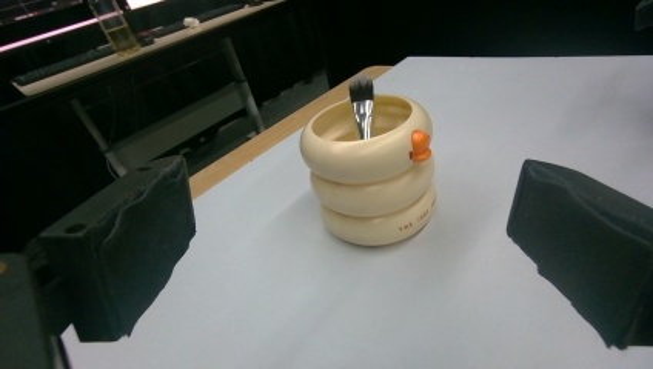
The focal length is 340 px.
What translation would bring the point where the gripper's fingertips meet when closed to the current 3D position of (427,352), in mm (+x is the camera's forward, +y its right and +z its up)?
(91, 52, -101)

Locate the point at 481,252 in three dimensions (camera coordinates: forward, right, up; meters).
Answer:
(0.253, 0.117, -0.052)

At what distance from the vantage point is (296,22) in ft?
8.06

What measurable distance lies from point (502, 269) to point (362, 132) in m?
0.15

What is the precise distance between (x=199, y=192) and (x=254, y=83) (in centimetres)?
204.9

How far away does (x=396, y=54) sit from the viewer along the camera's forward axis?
108.6 centimetres

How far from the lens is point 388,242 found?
26.9 cm

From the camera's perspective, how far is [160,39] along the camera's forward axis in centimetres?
127.1

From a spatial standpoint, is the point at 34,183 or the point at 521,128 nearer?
the point at 521,128

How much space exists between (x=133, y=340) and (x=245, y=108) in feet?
5.89

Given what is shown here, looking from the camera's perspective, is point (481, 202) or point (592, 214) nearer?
point (592, 214)

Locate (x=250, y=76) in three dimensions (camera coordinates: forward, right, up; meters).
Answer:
(2.298, -0.526, 0.750)

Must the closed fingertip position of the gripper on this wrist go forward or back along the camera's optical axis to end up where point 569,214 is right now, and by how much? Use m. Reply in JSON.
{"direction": "back", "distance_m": 0.041}

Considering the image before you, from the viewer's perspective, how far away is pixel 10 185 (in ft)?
3.94

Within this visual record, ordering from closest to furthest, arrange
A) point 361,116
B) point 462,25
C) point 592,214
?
1. point 592,214
2. point 361,116
3. point 462,25

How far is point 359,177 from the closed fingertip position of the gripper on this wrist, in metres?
0.13

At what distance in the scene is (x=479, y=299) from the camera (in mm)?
223

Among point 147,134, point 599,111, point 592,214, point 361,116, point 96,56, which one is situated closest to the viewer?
point 592,214

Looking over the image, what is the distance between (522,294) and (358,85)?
20.0cm

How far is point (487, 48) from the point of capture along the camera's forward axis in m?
0.79

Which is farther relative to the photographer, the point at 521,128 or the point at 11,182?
the point at 11,182

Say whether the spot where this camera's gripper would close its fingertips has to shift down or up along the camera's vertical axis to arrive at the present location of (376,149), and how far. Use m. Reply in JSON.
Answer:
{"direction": "up", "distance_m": 0.026}

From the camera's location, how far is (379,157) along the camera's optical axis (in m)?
0.23

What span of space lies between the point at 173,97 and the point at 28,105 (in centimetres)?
84.2

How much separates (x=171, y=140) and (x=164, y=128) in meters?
0.07

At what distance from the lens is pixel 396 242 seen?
0.27 m

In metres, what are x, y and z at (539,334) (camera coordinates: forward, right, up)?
(0.196, 0.126, -0.089)
